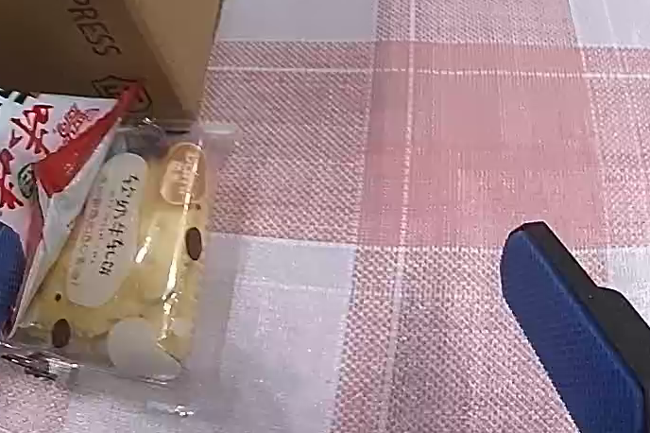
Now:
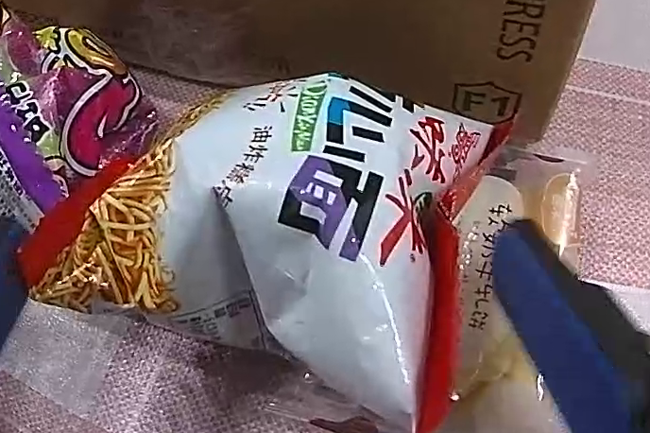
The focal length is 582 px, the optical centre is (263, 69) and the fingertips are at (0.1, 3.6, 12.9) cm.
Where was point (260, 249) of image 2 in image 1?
out of view
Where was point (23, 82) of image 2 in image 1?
out of view
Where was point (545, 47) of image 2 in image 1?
[124, 40]
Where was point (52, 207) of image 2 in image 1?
out of view
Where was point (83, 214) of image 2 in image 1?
out of view
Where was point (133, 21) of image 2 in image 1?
out of view
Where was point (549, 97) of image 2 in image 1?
[166, 79]
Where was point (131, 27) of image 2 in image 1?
out of view
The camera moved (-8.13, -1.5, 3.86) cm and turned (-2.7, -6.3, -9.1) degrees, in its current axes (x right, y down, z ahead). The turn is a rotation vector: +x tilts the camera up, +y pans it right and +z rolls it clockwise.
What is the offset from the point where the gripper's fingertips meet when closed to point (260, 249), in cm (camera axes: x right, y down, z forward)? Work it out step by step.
Same point in image 1: out of view, so can't triangulate
Estimated depth: about 9.5 cm
Right of the camera = (x - centre x) * depth / focal length = (260 - 263) * 9.5 / 582 = 0.0 cm
Down from the camera = (y - centre y) * depth / focal length = (249 - 69) * 9.5 / 582 = 2.9 cm
Offset = (right, down, depth) - fingertips = (0.0, 2.9, 9.5) - (0.1, 3.6, 12.9) = (-0.1, -0.7, -3.4) cm
Between the fingers? maybe
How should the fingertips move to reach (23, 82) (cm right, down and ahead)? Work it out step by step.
Same point in image 1: out of view, so can't triangulate
Estimated depth: about 13.1 cm
Right of the camera: about -5.8 cm
Down from the camera: about 0.3 cm
Offset = (right, down, depth) - fingertips = (-5.8, 0.3, 13.1) - (0.1, 3.6, 12.9) = (-5.9, -3.3, 0.2) cm
Between the fingers? no
